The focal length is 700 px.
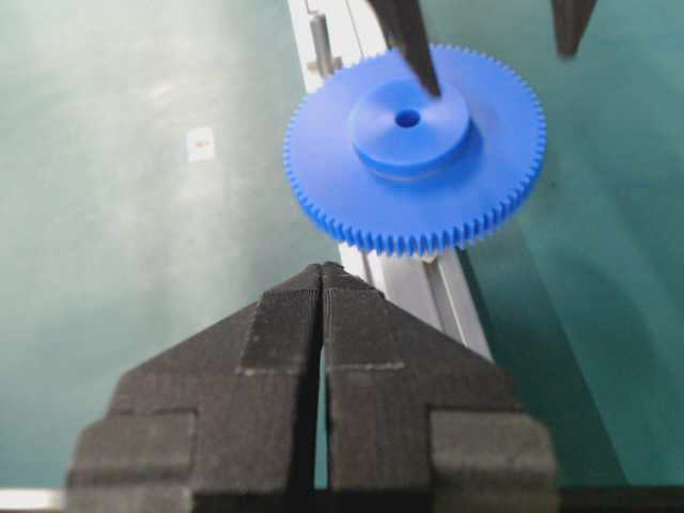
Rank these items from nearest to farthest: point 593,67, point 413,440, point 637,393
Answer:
point 413,440 < point 637,393 < point 593,67

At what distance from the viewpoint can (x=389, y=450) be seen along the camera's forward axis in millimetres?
78

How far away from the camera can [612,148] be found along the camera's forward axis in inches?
15.53

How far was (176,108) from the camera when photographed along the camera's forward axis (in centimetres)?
48.3

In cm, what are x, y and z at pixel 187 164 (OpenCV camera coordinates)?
(-9.7, -6.6, 44.8)

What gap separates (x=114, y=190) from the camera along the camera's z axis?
17.45 inches

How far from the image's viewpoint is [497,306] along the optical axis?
0.346 metres

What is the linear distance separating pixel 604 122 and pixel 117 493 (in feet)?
1.288

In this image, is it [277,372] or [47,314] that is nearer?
[277,372]

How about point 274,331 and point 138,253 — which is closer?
point 274,331

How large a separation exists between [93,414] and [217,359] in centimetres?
27.9

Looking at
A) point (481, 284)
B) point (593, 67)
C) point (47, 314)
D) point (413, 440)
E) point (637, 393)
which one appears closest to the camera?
point (413, 440)

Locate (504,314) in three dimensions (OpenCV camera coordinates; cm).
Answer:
(8.2, 2.4, 34.3)

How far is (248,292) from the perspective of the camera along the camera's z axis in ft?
1.245

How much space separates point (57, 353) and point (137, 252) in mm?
73

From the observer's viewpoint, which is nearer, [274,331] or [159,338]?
[274,331]

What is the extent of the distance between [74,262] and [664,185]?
13.27 inches

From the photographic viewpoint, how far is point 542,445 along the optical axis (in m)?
0.079

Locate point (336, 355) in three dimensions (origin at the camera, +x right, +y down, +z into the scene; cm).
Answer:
(0.0, 1.3, 10.1)

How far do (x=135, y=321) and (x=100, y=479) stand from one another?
1.036 ft

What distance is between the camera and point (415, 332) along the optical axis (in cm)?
10.8

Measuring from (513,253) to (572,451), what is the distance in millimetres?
108

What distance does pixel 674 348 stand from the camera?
1.048 feet
